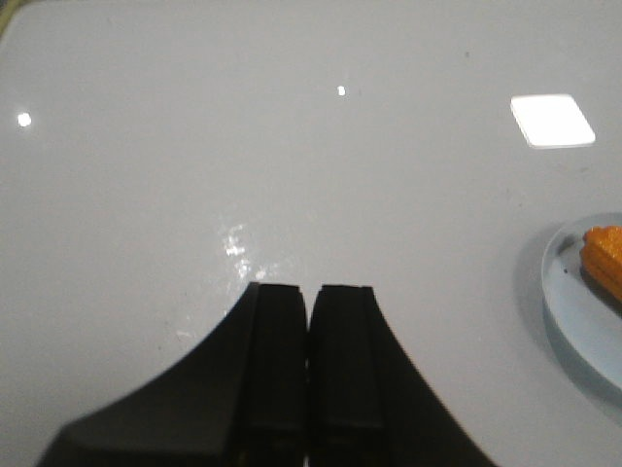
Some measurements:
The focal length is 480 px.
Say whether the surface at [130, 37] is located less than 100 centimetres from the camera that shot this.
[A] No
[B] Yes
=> B
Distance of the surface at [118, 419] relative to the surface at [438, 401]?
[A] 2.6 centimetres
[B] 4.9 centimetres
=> B
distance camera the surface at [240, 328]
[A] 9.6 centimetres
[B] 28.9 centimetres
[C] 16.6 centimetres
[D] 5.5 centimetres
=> A
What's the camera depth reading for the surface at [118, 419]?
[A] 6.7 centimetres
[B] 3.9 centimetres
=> A
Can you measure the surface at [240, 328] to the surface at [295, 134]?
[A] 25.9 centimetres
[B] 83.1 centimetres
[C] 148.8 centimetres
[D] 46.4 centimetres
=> D
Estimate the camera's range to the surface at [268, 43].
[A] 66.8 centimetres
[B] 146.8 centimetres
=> A
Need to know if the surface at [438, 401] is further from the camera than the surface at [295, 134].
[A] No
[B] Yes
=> A
